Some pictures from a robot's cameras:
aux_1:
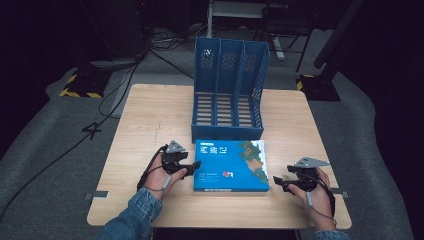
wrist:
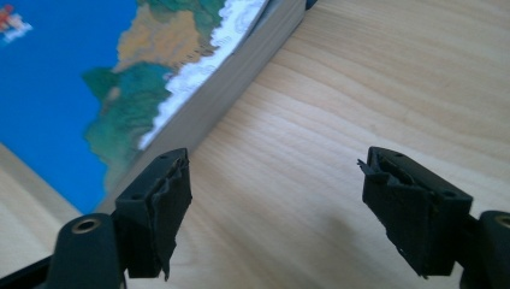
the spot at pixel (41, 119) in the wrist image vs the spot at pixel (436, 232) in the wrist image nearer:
the spot at pixel (436, 232) in the wrist image
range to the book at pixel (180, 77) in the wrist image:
11.7 cm
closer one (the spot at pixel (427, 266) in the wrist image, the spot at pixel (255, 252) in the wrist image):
the spot at pixel (427, 266) in the wrist image
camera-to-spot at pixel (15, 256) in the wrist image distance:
11.8 cm
